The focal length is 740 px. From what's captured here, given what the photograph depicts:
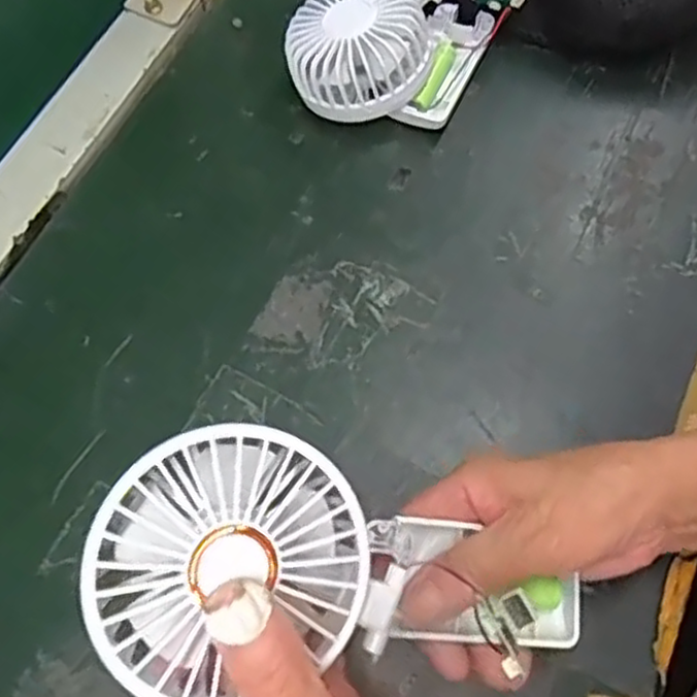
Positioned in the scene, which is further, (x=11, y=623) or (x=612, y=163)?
(x=612, y=163)

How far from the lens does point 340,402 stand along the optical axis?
39.3 cm

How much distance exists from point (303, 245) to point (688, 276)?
22.0 cm

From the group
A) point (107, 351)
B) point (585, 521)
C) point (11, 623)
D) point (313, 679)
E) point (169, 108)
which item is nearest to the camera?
point (313, 679)

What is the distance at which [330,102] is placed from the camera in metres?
0.431

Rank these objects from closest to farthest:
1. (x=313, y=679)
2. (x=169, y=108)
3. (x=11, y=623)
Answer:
(x=313, y=679), (x=11, y=623), (x=169, y=108)

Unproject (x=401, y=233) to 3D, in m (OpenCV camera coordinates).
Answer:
(0.031, -0.067, 0.426)

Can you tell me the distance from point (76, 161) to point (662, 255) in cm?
35.0

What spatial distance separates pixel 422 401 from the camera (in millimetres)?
392

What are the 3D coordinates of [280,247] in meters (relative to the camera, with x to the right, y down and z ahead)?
(-0.039, -0.059, 0.429)

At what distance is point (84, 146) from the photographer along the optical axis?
1.472 feet

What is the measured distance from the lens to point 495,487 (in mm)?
304

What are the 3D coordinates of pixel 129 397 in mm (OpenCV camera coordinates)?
(-117, 26, 402)

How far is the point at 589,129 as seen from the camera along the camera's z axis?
450mm

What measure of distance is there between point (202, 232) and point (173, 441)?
0.221 m

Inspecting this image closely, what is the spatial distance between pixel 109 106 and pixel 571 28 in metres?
0.296

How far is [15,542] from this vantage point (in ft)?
1.236

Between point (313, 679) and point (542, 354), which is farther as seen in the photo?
point (542, 354)

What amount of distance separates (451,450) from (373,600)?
13.2 cm

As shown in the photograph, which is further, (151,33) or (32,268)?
(151,33)

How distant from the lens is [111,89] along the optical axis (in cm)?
46.4

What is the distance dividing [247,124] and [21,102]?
189mm

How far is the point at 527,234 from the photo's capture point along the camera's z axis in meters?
0.424
